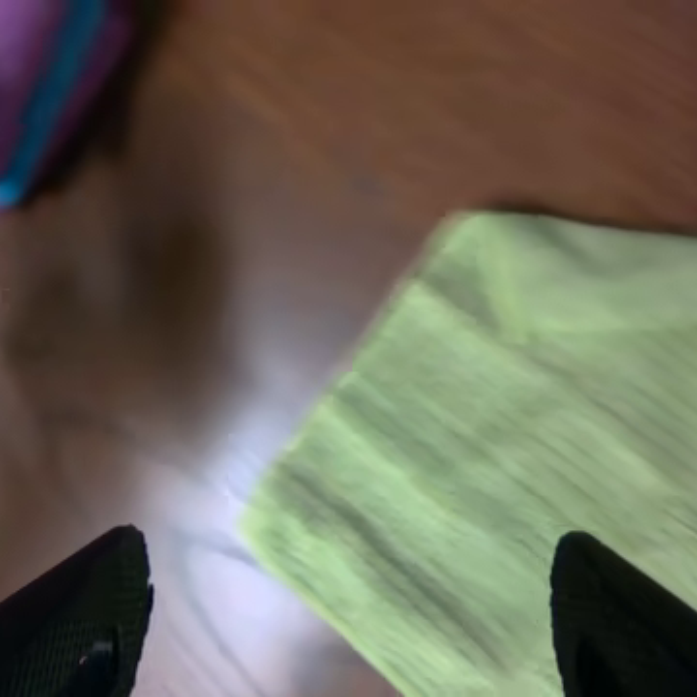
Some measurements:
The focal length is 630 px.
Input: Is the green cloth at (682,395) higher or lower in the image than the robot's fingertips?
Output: higher
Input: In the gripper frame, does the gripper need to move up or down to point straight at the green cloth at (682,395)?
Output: down
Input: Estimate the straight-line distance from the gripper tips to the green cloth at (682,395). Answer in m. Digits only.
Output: 0.238
